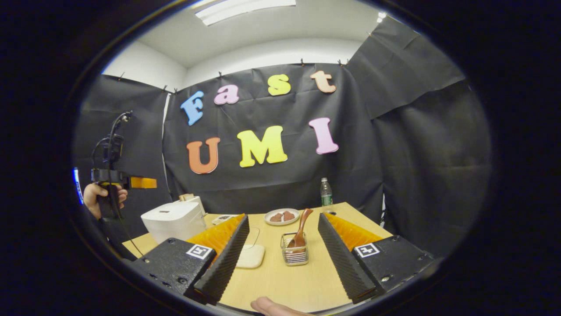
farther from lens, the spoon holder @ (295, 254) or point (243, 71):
Point (243, 71).
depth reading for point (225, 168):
103cm.
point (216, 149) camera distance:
104cm.
